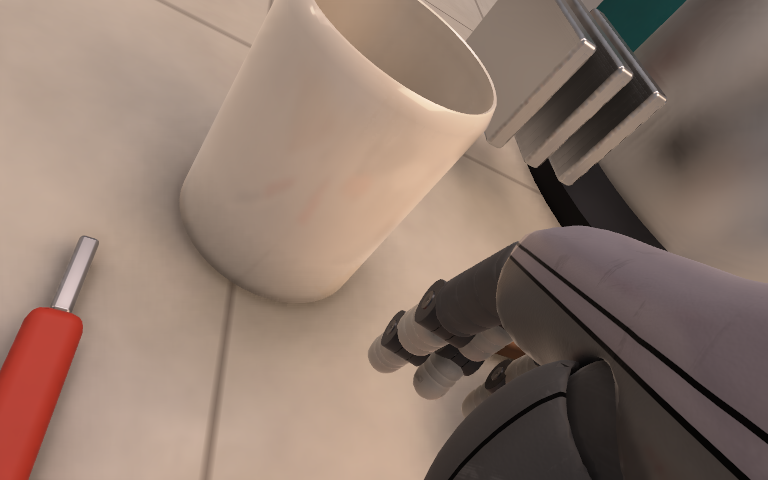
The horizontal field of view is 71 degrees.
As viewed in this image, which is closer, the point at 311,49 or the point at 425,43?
the point at 311,49

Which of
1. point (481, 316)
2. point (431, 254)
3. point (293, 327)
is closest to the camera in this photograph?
point (481, 316)

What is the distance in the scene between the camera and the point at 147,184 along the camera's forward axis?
28.6cm

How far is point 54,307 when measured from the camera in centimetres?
20.8

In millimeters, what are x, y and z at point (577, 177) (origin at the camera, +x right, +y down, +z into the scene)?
(161, -52, 451)

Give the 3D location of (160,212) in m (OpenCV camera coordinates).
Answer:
(-0.115, -0.014, 0.280)

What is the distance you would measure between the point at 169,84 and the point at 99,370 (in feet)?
0.657

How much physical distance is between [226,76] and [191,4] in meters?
0.081

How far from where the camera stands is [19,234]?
23.1 centimetres

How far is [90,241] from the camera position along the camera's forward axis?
233 mm

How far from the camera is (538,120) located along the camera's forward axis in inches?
17.16

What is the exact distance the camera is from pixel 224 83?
1.243 ft

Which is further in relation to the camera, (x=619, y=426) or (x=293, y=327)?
(x=293, y=327)

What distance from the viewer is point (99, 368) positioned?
216mm

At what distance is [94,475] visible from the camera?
0.193 m

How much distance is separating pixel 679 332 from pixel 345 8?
0.850ft

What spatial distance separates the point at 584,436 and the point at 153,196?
0.864ft

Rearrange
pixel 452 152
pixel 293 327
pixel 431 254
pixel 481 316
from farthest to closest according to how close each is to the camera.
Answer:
pixel 431 254
pixel 293 327
pixel 452 152
pixel 481 316

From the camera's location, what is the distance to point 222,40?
411 millimetres

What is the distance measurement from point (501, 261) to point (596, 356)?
0.182 ft

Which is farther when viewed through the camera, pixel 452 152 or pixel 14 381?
pixel 452 152

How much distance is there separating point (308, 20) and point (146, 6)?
242 millimetres

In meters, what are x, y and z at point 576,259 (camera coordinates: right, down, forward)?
(0.034, 0.003, 0.097)
